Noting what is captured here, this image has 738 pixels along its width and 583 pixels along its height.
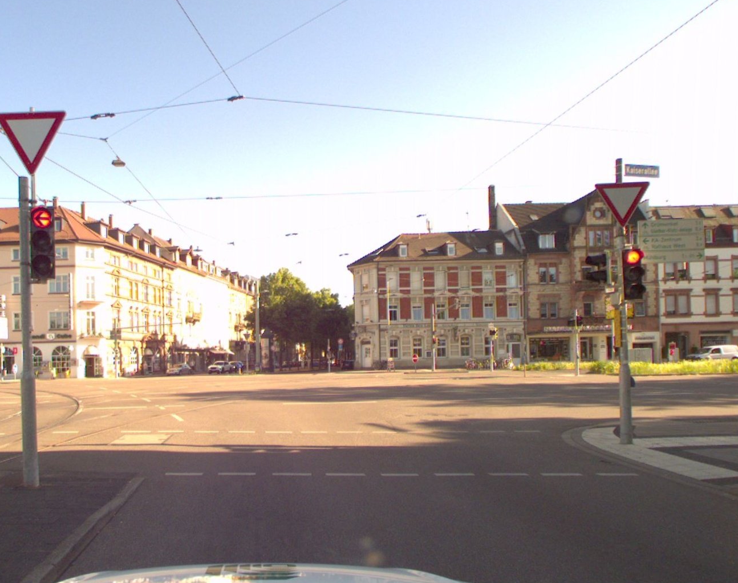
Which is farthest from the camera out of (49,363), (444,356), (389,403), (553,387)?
(444,356)

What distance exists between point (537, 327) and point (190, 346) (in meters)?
44.1

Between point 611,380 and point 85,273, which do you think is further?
point 85,273

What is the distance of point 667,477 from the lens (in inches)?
297

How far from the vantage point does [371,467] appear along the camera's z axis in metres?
7.41

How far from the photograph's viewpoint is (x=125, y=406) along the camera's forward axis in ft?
49.3

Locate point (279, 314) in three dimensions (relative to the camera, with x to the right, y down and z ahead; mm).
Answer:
(-10940, 2667, 65450)

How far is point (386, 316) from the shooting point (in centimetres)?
5942

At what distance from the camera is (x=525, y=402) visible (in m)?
17.5

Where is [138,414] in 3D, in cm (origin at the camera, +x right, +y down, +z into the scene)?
(-578, 301, 1281)

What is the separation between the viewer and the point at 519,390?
21766mm

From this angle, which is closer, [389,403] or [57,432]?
[57,432]

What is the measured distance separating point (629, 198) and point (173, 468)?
27.6ft

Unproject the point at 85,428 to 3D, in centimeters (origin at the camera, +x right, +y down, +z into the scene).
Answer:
(-567, 269, 998)

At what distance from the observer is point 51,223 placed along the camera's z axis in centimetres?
587

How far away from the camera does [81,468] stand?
6.43 meters

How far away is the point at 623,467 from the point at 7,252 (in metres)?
60.2

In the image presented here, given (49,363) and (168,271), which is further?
(168,271)

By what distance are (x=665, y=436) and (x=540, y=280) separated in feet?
178

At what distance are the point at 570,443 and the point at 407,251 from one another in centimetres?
5124

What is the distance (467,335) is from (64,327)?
4219 cm

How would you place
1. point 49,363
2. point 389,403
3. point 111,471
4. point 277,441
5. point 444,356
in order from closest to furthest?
1. point 111,471
2. point 277,441
3. point 389,403
4. point 49,363
5. point 444,356

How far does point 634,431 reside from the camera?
11150mm
